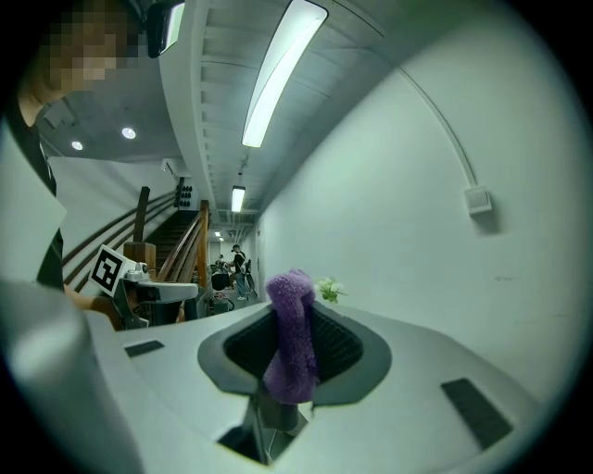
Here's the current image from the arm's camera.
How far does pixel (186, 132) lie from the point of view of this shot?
101.2 centimetres.
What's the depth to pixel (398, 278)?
53.9 centimetres.
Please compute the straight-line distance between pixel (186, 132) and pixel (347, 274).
192.6 centimetres.
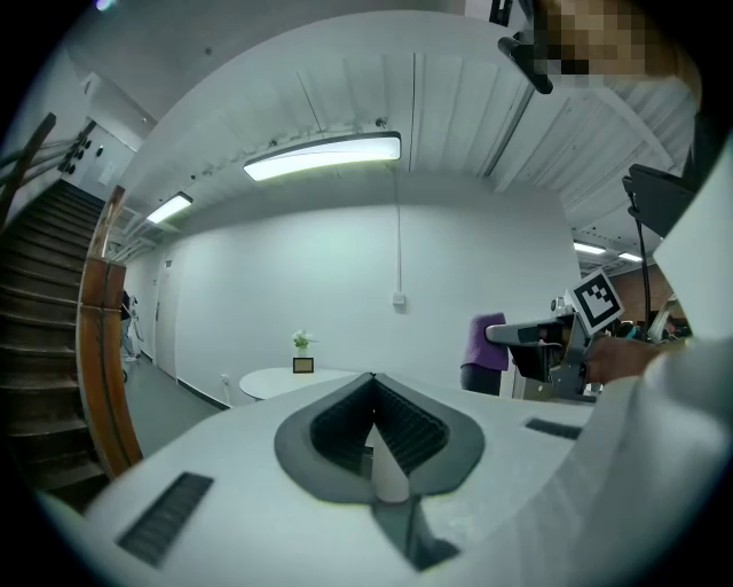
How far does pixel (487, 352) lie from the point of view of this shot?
21.8 centimetres.
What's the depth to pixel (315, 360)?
134.1 centimetres.
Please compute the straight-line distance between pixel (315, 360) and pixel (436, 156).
211.8 centimetres.
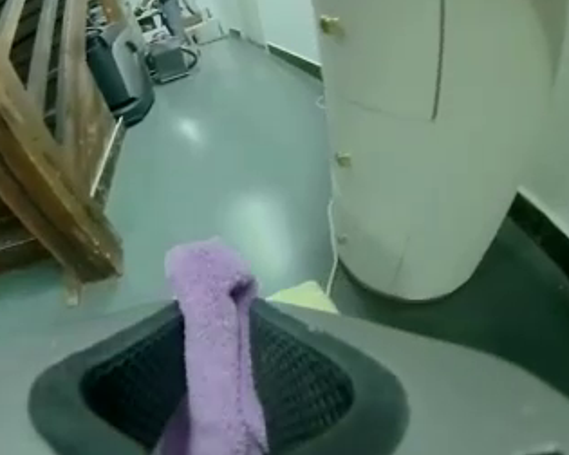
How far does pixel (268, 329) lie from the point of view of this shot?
9.2 centimetres.
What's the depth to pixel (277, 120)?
134.5 centimetres.
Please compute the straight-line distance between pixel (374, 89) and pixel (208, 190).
84.2 centimetres.
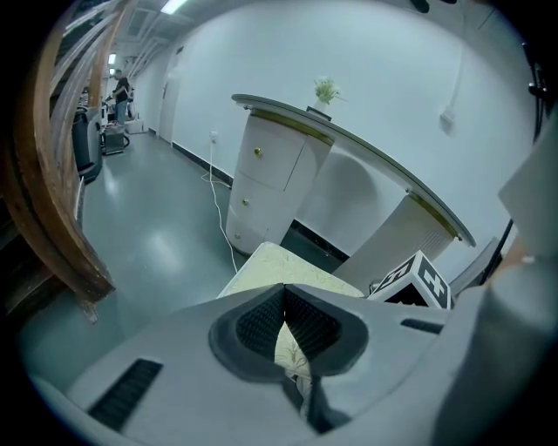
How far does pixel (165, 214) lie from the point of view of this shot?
76.6 centimetres.
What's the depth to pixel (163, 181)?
101.3 centimetres.
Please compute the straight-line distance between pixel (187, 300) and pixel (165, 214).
64.2 centimetres.
